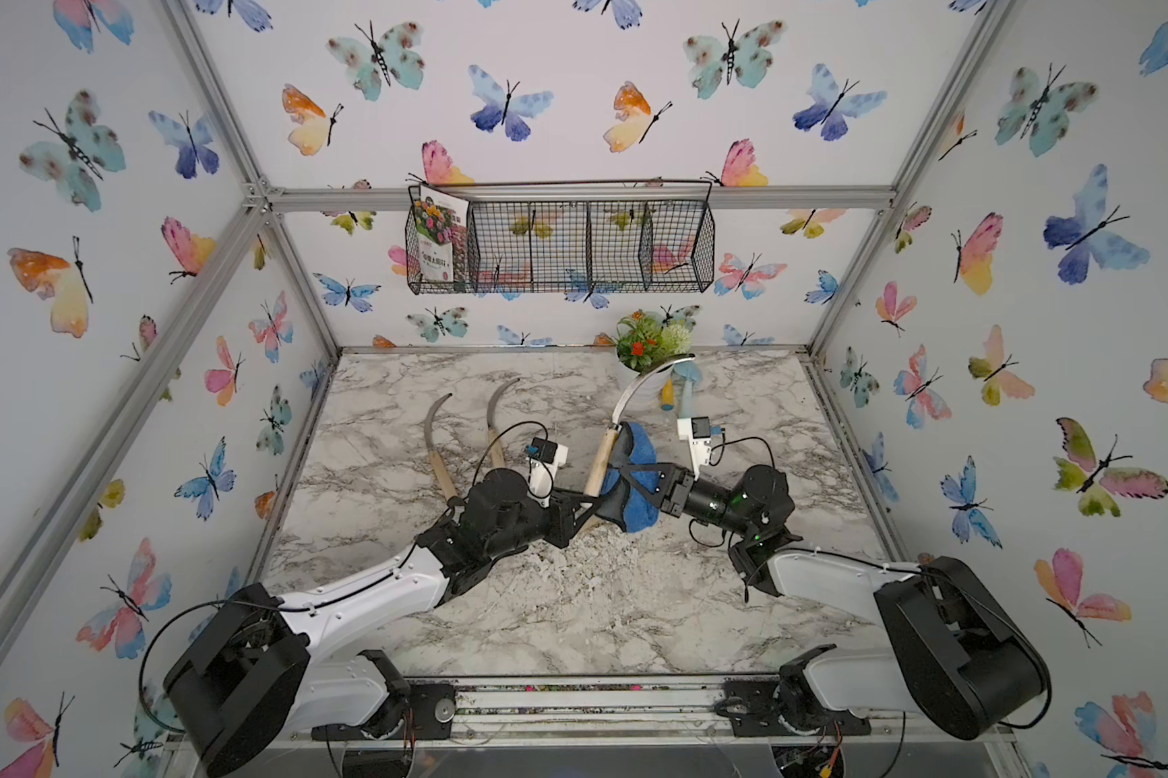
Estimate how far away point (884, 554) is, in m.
0.93
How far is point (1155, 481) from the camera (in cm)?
55.5
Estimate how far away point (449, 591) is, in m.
0.59
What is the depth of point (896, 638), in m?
0.46
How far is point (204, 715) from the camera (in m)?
0.42
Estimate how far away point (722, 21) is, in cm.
76.7
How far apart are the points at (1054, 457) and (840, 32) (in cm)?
68.4
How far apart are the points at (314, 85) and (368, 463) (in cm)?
67.4
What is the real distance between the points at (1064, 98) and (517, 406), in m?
0.96
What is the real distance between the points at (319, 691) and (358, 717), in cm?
11.5
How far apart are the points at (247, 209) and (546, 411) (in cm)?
68.4
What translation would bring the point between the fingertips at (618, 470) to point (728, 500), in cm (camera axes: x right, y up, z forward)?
14.2, -3.2, -6.6
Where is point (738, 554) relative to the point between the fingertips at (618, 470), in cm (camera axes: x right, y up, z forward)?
15.2, -10.3, -7.4
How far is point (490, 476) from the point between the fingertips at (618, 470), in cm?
21.8
